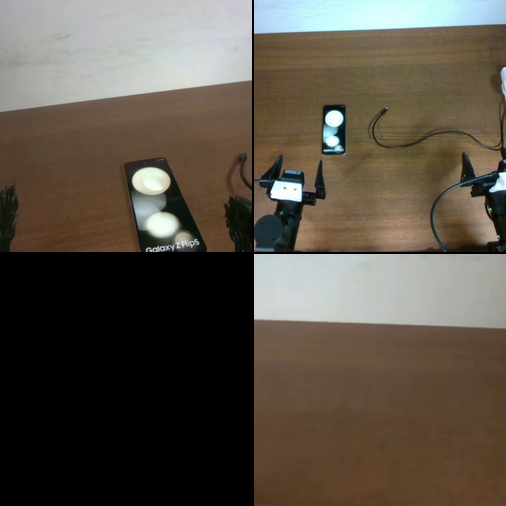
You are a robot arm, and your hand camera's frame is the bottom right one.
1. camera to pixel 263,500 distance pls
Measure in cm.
31.0
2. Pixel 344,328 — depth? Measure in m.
0.617
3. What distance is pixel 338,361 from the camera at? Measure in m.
0.518
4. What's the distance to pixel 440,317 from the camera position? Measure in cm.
61.7
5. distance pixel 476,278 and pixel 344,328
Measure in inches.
8.8
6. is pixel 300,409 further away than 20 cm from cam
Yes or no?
Yes.
